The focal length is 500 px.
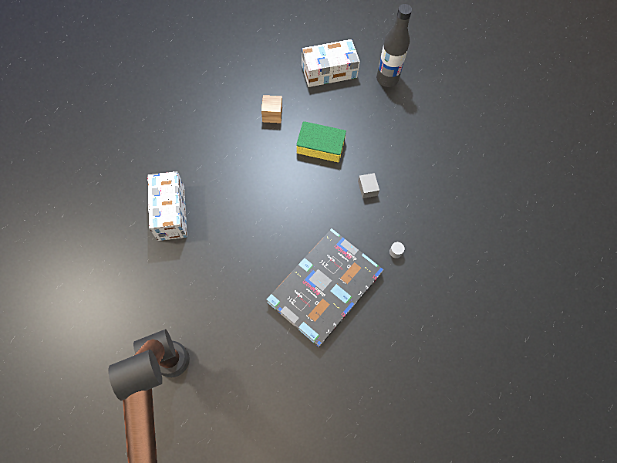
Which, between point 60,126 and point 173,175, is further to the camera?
point 60,126

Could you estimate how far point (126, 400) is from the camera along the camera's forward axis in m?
0.70

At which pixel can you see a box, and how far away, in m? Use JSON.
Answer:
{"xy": [330, 62], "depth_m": 1.264}

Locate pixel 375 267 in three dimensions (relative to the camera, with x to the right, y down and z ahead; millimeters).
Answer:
(148, 79, 1098)

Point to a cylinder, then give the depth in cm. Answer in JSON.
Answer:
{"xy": [396, 250], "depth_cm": 111.6}

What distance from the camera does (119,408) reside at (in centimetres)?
100.1

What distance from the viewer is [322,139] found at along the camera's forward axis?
1.21 meters

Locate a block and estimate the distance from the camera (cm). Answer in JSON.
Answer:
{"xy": [368, 185], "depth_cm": 117.3}

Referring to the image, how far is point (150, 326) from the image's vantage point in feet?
3.49

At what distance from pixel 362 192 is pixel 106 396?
2.308 feet

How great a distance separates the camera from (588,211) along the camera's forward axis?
3.912 ft

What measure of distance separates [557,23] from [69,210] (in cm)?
139.6

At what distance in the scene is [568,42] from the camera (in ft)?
4.57

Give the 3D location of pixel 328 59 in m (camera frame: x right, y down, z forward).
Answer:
(0.050, -0.437, 1.268)

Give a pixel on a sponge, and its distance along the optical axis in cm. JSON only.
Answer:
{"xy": [321, 141], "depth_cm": 120.3}

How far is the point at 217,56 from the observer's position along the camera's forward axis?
4.407 ft

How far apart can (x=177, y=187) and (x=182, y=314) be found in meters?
0.28

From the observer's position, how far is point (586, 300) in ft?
3.64

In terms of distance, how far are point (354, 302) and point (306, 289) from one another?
105 mm

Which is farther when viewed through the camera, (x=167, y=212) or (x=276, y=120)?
(x=276, y=120)
